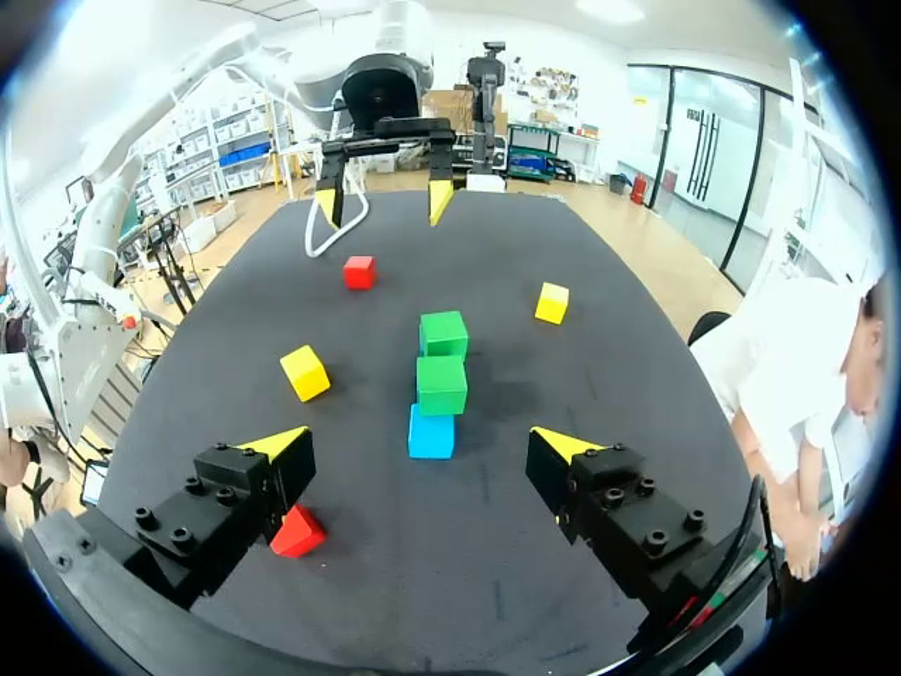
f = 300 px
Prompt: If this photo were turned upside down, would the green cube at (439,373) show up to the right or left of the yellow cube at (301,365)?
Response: Left.

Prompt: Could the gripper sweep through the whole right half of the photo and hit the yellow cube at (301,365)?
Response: No.

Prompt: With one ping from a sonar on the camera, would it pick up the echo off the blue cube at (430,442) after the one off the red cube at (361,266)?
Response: No.

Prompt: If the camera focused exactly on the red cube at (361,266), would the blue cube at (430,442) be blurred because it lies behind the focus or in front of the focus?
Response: In front of the focus.

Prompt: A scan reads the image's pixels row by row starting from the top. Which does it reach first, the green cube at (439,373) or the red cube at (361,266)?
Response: The red cube.

